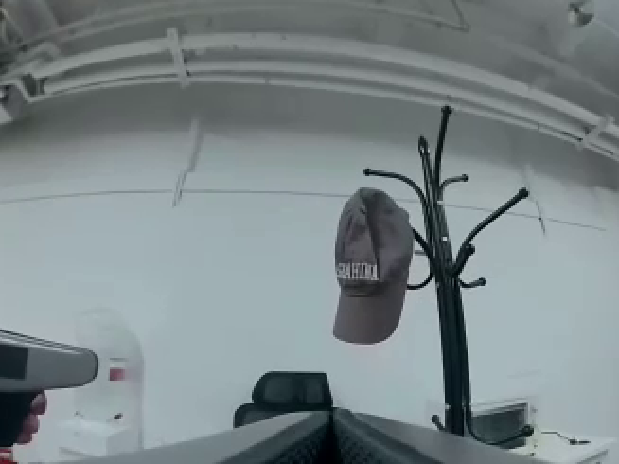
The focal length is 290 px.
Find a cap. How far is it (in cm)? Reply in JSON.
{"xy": [373, 245], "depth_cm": 49.7}
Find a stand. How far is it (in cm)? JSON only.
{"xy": [436, 245], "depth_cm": 62.6}
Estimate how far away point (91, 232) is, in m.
1.474
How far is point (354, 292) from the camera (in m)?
0.484
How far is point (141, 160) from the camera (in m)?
1.668
